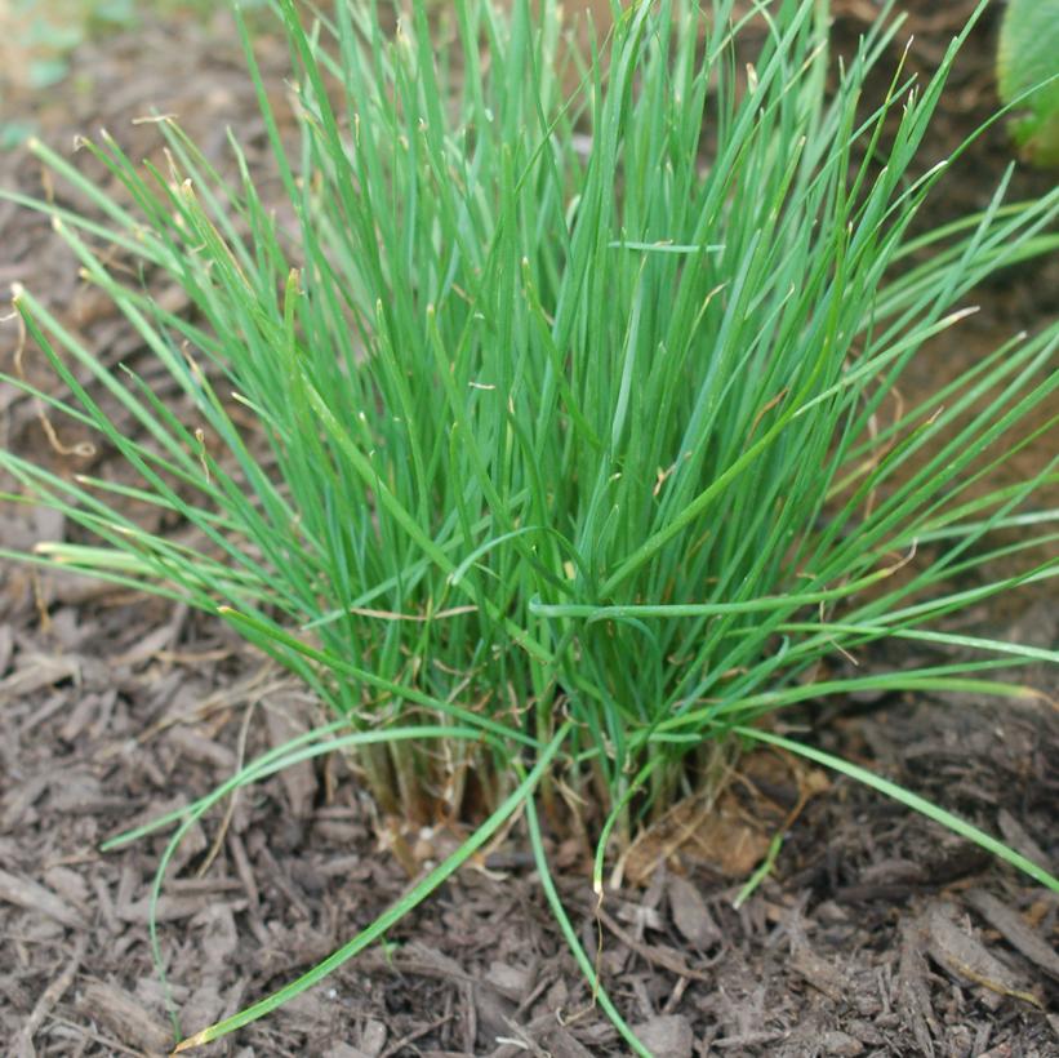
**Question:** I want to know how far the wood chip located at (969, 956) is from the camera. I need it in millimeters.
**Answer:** approx. 575 millimeters

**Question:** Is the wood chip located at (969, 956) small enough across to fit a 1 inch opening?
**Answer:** yes

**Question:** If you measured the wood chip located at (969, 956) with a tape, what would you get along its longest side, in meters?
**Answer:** approx. 0.042 meters

